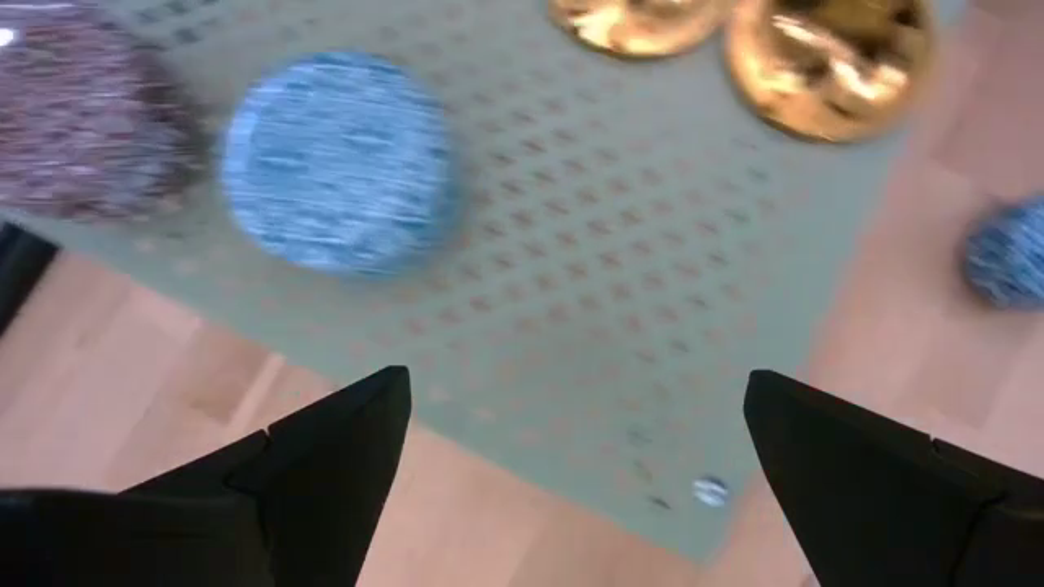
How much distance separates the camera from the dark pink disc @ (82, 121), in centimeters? 14.3
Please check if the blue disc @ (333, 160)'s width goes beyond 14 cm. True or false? False.
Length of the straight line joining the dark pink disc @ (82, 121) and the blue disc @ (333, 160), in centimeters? 7.1
